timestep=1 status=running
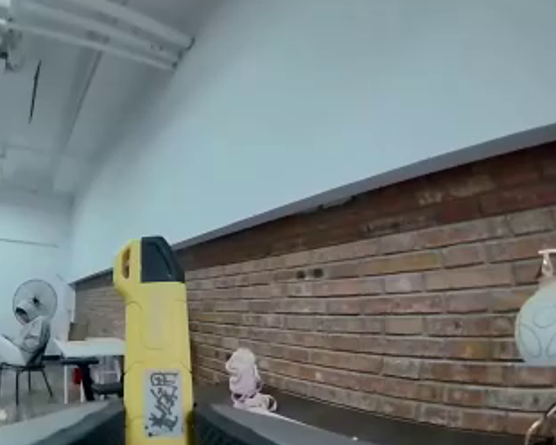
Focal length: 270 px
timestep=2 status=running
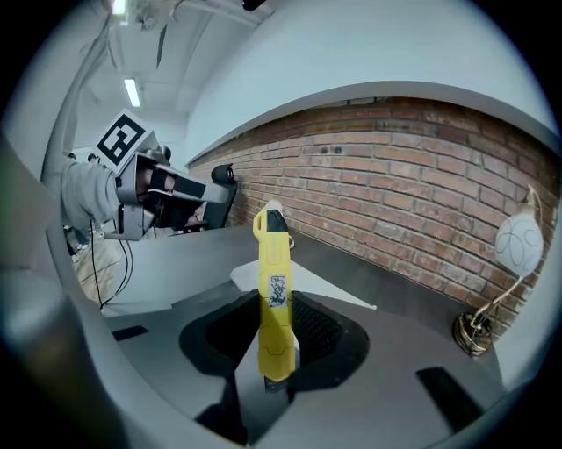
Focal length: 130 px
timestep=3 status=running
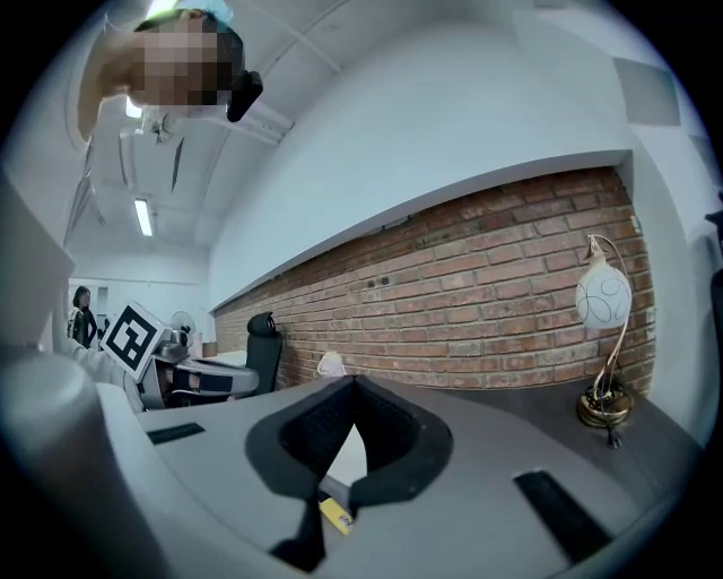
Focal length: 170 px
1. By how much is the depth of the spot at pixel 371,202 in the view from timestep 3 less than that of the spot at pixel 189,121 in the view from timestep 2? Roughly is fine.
1.9 metres
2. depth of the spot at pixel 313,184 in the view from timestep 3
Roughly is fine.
0.8 metres
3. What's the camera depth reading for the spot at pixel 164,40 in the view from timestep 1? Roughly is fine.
1.7 metres
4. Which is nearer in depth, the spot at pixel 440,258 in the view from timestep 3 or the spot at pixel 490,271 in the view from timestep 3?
the spot at pixel 490,271 in the view from timestep 3
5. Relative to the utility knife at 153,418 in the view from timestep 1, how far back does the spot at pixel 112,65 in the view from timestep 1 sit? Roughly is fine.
1.9 metres
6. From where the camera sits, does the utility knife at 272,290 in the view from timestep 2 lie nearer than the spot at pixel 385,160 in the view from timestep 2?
yep
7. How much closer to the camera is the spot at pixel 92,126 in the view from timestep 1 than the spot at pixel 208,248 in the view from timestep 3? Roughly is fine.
0.6 metres
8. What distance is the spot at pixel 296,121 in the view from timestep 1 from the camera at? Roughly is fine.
1.0 metres
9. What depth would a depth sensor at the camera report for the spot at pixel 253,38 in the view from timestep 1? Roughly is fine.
1.3 metres
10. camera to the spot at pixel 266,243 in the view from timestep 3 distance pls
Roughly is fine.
1.2 metres
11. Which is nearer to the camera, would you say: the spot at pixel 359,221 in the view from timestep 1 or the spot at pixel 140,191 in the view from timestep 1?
the spot at pixel 359,221 in the view from timestep 1
